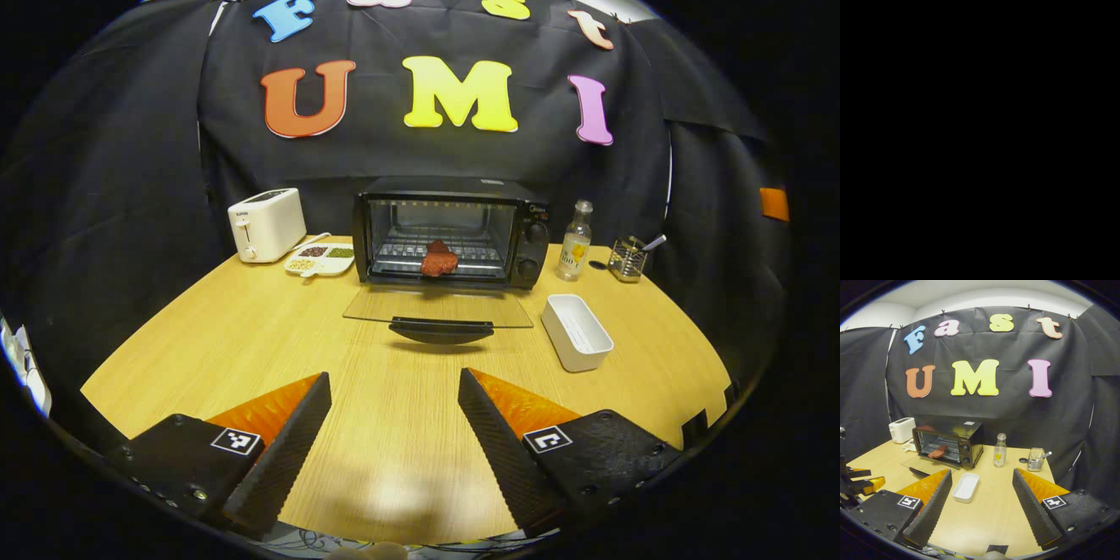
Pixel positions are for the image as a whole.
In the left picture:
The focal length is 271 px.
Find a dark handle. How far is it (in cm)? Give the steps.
Pixel: (439, 329)
Endpoints: (389, 329), (493, 334)
Size in pixels = √((493 - 389)² + (334 - 329)²) = 104 px
Actual size ≈ 12.8 cm
Distance = focal length · actual size / size in pixels = 271 · 12.8 / 104 = 33.4 cm
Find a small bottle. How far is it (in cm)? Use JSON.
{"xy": [574, 242], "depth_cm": 44.2}
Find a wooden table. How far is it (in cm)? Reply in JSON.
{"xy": [332, 358], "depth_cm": 32.3}
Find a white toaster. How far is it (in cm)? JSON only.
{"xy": [268, 224], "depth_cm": 53.7}
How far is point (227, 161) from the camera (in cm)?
66.3
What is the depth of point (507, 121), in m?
0.60
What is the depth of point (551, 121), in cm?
57.9
